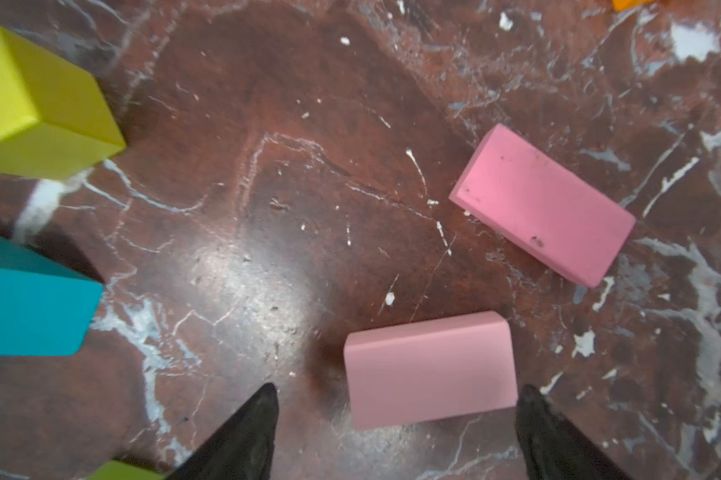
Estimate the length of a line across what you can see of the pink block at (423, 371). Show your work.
Real span: about 5.9 cm
Edges: (348, 383), (513, 357)
Apparent span = sqrt((513 - 348)^2 + (383 - 357)^2) = 167 px
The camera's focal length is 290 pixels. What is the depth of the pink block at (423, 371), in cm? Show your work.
Depth = focal length * real span / apparent span = 290 * 5.9 / 167 = 10.2 cm
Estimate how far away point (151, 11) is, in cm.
11.1
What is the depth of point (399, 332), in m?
0.107
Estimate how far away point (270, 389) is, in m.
0.091
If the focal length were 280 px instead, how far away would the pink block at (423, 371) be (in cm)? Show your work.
Depth = focal length * real span / apparent span = 280 * 5.9 / 167 = 9.9 cm
